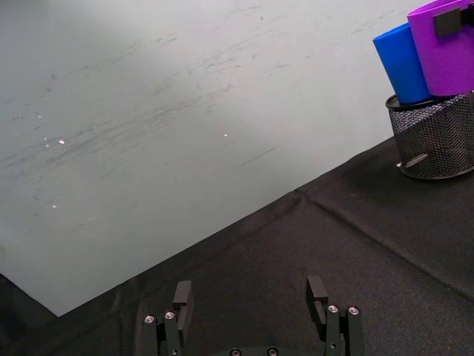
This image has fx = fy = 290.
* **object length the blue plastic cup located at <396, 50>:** 8.4 cm
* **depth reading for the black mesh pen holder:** 32.0 cm
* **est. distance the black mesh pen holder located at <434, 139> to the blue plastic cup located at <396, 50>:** 10.6 cm
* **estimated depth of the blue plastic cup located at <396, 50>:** 30.7 cm
